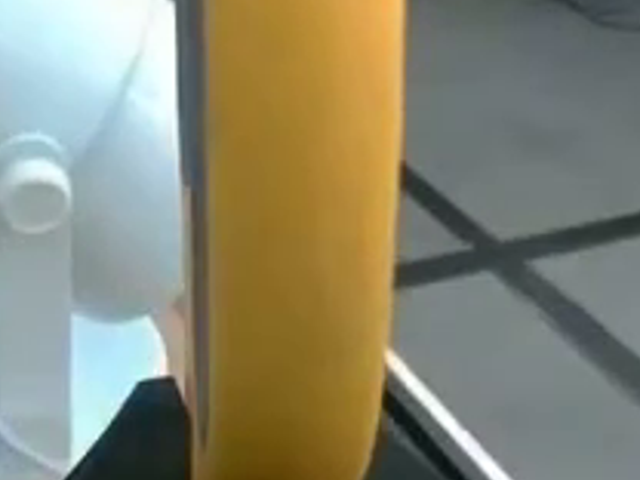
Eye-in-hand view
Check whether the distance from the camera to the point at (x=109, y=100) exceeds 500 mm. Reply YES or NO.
NO

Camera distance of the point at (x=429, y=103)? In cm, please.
I'd estimate 257.6 cm.

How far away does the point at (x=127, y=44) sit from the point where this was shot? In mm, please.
Close to 235 mm.

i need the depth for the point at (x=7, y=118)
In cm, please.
Around 21.3 cm.

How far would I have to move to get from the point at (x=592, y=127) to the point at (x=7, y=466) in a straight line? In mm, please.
Looks like 2437 mm.

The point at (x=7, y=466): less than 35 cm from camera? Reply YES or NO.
YES

